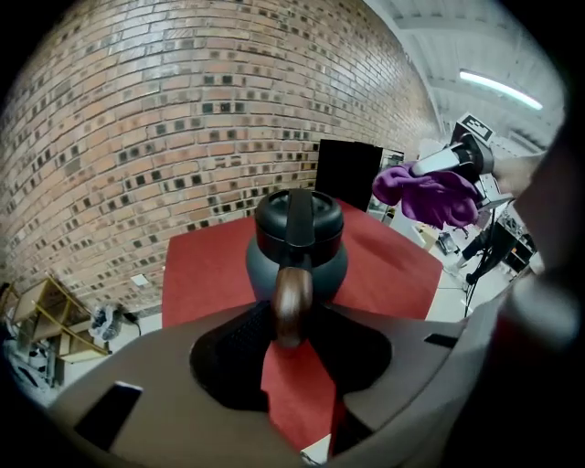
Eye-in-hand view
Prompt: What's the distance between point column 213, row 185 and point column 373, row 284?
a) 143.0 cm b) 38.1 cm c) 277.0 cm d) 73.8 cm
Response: d

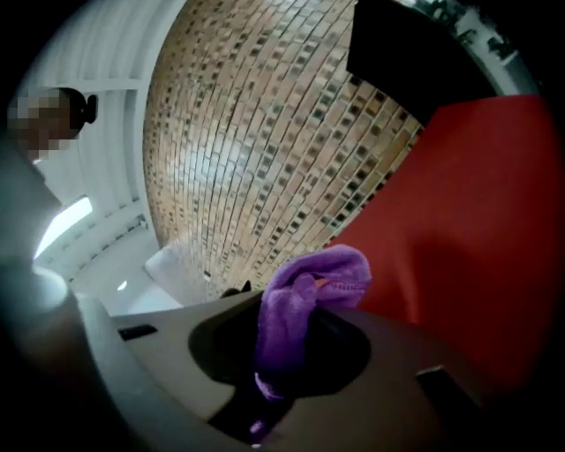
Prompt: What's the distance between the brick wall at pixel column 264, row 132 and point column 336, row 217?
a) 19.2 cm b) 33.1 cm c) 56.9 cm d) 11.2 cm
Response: c

